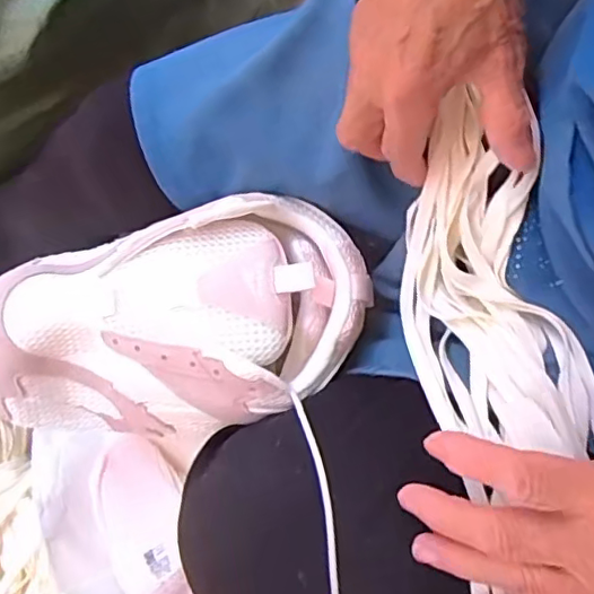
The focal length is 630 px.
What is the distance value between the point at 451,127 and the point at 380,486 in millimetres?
217

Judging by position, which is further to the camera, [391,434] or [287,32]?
[391,434]

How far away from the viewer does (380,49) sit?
11.15 inches

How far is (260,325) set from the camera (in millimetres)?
345

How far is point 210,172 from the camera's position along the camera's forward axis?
368 millimetres

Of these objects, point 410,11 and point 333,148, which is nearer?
point 410,11

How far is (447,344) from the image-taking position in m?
0.35

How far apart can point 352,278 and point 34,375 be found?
7.74 inches

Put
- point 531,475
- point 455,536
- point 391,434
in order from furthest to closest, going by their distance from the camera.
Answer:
point 391,434
point 455,536
point 531,475

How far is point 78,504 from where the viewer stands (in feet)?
1.68

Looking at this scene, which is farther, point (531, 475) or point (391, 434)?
point (391, 434)

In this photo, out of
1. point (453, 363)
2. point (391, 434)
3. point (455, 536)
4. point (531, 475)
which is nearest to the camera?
point (531, 475)

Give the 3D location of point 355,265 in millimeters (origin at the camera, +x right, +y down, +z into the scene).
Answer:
(34, -18, 364)

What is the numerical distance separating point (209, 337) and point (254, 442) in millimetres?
61

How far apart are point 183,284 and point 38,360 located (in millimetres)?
101

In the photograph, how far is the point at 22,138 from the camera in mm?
599

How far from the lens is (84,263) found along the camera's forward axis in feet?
1.34

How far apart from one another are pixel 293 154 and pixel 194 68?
8.1 cm

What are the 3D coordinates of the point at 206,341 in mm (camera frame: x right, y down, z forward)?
(-49, 24, 344)

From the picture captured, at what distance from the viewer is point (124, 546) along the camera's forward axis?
1.659 ft

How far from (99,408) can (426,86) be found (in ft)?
0.89

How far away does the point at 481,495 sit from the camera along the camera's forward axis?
0.889 feet

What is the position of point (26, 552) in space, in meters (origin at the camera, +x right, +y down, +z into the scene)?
(-0.236, 0.223, 0.566)
